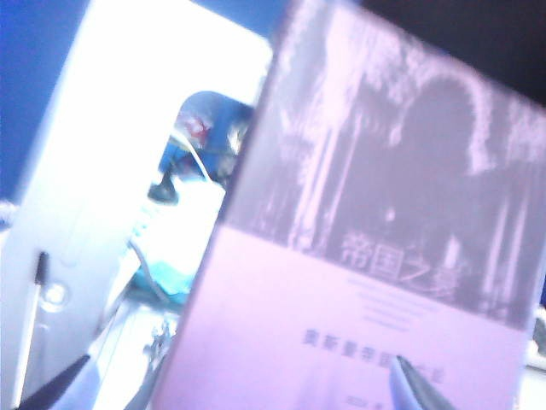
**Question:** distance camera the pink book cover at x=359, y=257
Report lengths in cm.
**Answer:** 15.4

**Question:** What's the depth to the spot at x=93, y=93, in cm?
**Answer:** 16.3

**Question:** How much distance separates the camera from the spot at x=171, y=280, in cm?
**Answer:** 35.7

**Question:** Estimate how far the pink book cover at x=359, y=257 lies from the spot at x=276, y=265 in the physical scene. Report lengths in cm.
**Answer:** 3.4

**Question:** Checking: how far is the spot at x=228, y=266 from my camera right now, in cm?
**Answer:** 14.1

